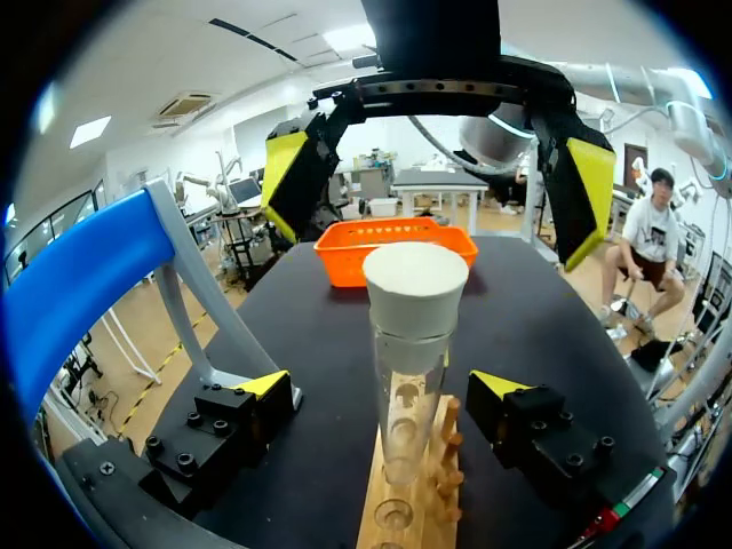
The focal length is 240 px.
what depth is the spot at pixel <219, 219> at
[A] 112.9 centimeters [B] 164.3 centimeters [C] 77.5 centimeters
B
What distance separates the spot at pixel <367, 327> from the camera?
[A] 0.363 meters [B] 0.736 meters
A
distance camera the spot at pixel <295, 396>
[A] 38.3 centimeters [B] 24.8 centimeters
B
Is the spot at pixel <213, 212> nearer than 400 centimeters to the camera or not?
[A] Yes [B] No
A
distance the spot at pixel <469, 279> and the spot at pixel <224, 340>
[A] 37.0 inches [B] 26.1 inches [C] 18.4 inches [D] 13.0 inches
C
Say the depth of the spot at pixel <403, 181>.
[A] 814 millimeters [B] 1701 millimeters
B
